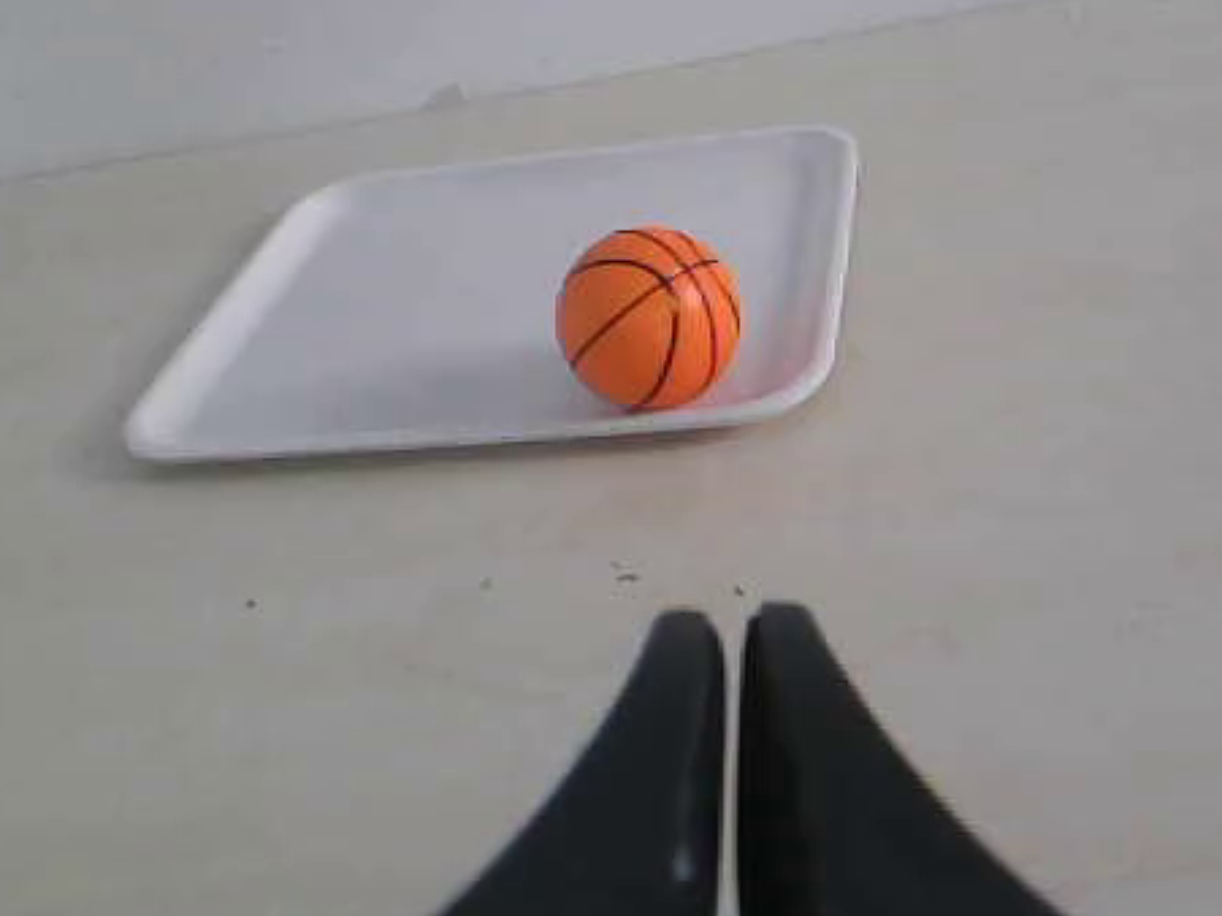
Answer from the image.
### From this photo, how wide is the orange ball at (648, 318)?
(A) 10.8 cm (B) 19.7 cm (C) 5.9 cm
(C) 5.9 cm

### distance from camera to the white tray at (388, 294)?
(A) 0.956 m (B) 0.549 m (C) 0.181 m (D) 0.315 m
(B) 0.549 m

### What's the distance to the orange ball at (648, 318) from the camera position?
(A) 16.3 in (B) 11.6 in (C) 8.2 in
(A) 16.3 in

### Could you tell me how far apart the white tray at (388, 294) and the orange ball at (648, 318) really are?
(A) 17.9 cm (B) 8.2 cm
(A) 17.9 cm

